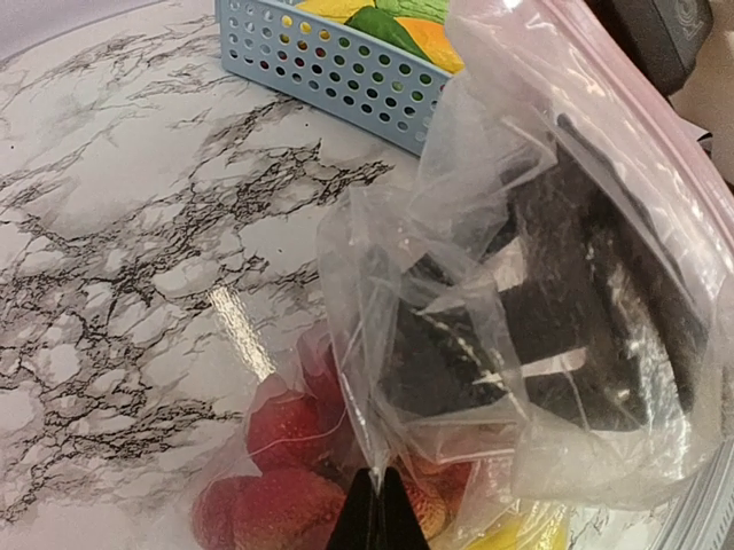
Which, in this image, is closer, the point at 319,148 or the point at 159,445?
the point at 159,445

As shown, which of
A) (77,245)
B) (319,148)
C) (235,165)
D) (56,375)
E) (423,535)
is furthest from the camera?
(319,148)

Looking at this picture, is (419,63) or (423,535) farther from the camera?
(419,63)

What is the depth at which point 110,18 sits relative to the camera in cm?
27.5

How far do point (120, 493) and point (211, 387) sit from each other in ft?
0.256

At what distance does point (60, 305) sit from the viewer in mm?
174

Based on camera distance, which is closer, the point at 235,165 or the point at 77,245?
the point at 77,245

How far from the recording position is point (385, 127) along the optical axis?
275 mm

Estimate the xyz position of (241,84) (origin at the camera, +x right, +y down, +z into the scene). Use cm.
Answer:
(-10.8, -16.3, 27.6)

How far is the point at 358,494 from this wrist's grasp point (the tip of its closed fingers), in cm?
1.8

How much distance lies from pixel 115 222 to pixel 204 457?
15.1cm

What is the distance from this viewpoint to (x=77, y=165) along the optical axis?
0.209 metres

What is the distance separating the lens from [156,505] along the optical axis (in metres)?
0.152

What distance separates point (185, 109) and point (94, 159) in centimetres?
7.9

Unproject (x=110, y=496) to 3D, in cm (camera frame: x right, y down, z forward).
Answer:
(-13.4, 10.9, 14.5)

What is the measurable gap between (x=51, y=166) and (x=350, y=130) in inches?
9.10

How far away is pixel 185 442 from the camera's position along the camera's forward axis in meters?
0.170

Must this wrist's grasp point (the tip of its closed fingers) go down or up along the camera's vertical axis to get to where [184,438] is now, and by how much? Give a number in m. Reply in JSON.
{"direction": "down", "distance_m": 0.026}

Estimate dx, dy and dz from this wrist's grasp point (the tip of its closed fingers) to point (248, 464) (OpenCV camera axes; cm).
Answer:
(-6.4, 3.8, 8.0)

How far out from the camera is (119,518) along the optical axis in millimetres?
142

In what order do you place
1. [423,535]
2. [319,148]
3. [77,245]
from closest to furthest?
[423,535] < [77,245] < [319,148]

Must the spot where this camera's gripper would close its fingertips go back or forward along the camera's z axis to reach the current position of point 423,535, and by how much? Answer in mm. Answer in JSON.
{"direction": "back", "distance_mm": 31}

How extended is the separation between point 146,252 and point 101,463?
0.123 metres

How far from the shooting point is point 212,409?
182mm

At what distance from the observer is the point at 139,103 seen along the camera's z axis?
0.795ft

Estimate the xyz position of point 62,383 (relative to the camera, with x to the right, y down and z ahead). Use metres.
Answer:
(-0.169, 0.054, 0.159)

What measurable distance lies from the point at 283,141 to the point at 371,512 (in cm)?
25.2
